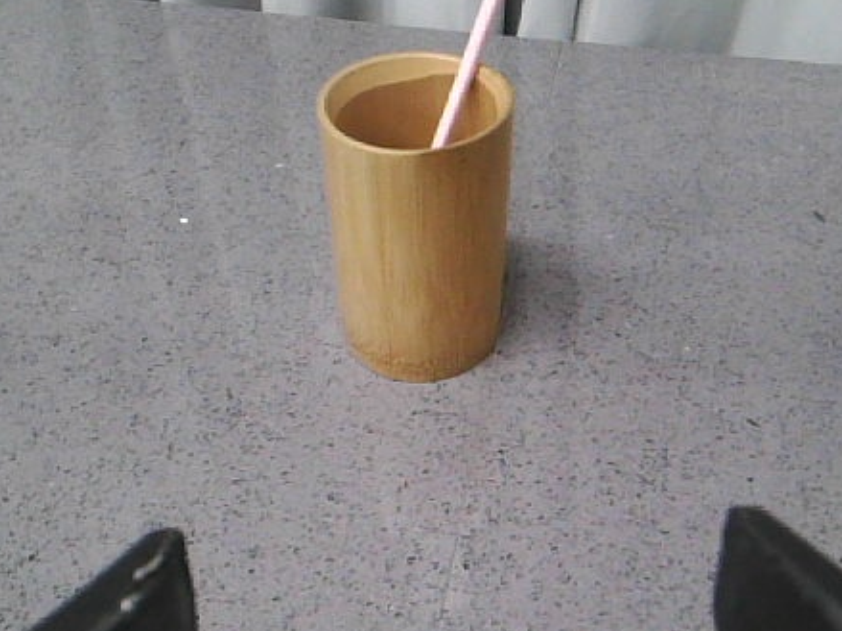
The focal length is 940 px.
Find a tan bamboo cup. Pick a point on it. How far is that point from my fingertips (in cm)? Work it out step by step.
Where the fingertips would meet: at (472, 589), depth ~ 11.7 cm
Tan bamboo cup: at (419, 219), depth ~ 37.6 cm
Ahead = object depth - fingertip depth = 37.6 - 11.7 = 25.9 cm
Right of the fingertips ~ -1.5 cm
Down from the fingertips ~ -7.6 cm
Total distance = sqrt(ahead**2 + right**2 + down**2) = sqrt(25.9**2 + (-1.5)**2 + (-7.6)**2) = 27.0 cm
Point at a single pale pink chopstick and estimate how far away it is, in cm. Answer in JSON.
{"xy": [491, 8], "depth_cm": 39.9}
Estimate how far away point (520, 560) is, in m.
0.378
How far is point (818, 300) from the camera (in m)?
0.494
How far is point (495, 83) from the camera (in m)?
0.397
